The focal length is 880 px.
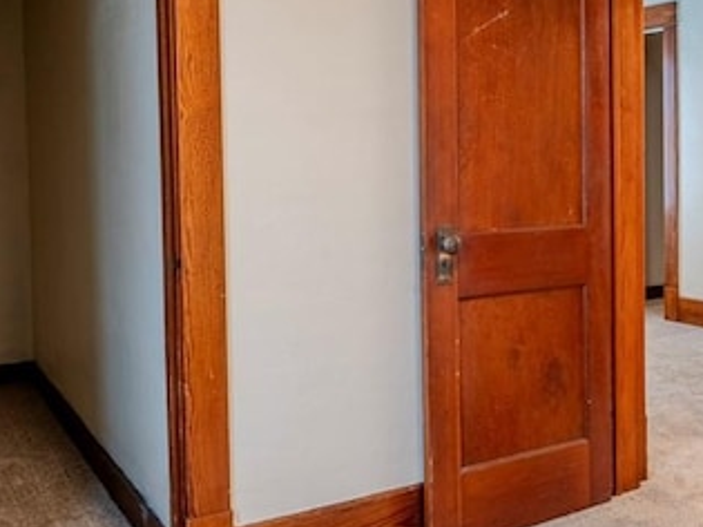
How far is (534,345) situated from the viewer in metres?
2.75

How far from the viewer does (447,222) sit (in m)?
2.56

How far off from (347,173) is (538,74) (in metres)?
0.69

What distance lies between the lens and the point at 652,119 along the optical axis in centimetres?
720

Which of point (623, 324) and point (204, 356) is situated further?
point (623, 324)

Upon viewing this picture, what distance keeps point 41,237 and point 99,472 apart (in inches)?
65.5

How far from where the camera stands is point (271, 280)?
2.46 meters

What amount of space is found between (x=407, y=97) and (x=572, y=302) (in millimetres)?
858

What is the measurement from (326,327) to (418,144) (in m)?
0.59

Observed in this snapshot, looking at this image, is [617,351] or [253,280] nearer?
[253,280]

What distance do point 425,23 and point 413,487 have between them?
1.37 metres

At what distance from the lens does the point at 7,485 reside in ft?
11.1

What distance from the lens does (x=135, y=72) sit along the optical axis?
8.87 ft

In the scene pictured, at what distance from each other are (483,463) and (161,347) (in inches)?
39.3

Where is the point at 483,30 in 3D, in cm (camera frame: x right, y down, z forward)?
(39, -70, 257)

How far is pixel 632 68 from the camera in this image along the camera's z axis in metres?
2.83

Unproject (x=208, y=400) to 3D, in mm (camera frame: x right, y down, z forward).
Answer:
(-361, 352, 2414)

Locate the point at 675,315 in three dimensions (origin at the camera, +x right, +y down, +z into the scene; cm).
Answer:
(229, 38, 607)

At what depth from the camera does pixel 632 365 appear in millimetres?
2957

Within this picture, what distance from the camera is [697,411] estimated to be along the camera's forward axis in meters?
3.88
